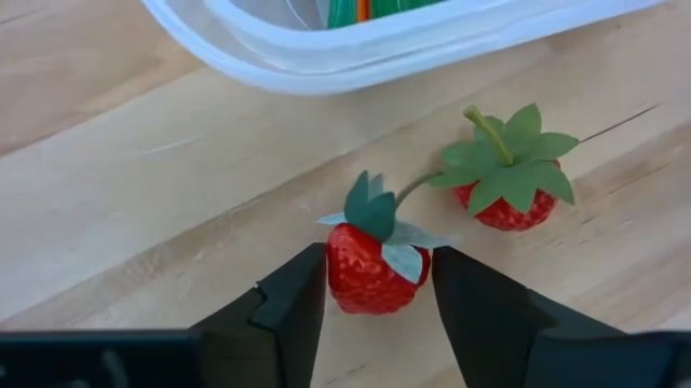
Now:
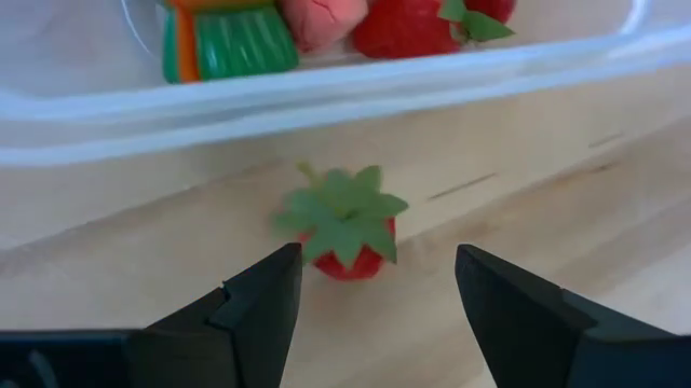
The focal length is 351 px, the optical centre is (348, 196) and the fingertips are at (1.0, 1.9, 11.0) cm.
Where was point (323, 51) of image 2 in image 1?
out of view
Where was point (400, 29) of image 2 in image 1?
out of view
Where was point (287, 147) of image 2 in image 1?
[440, 93]
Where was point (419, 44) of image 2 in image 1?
out of view
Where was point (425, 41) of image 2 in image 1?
out of view
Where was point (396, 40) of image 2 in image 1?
out of view
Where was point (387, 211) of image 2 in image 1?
[556, 151]
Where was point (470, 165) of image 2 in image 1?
[627, 97]
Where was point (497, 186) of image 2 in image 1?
[660, 119]
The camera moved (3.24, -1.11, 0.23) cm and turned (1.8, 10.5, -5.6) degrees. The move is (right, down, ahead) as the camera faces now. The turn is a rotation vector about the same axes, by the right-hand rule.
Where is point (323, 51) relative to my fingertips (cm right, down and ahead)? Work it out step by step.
Same point in image 1: out of view, so can't triangulate
Estimated depth ~ 12.0 cm
Right of the camera = (x - centre x) * depth / focal length = (323 - 348) * 12.0 / 351 = -0.9 cm
Down from the camera = (y - centre y) * depth / focal length = (51 - 196) * 12.0 / 351 = -5.0 cm
From the fingertips = (right, down, depth) - fingertips = (-0.9, -5.0, 12.0) - (1.0, 1.9, 11.0) = (-1.9, -6.9, 1.0) cm
Between the fingers? no
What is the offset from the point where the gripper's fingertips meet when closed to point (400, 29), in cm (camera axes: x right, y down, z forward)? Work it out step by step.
Same point in image 1: out of view, so can't triangulate
Estimated depth ~ 10.9 cm
Right of the camera = (x - centre x) * depth / focal length = (400 - 348) * 10.9 / 351 = 1.6 cm
Down from the camera = (y - centre y) * depth / focal length = (29 - 196) * 10.9 / 351 = -5.2 cm
From the fingertips = (right, down, depth) - fingertips = (1.6, -5.2, 10.9) - (1.0, 1.9, 11.0) = (0.6, -7.1, -0.1) cm
Between the fingers? no
